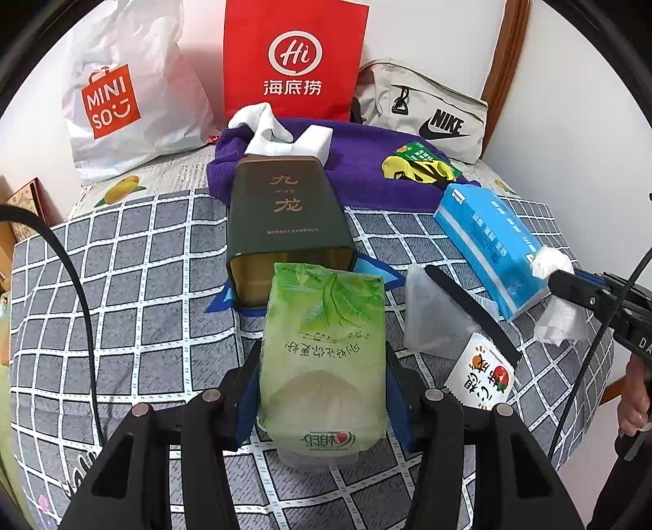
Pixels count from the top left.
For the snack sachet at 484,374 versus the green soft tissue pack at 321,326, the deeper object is the snack sachet.
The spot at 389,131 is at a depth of 0.39m.
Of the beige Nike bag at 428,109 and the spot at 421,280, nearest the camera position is the spot at 421,280.
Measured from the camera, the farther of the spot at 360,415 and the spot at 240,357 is the spot at 240,357.
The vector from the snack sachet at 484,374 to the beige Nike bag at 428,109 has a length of 0.47m.
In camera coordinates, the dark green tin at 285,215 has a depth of 0.15m.
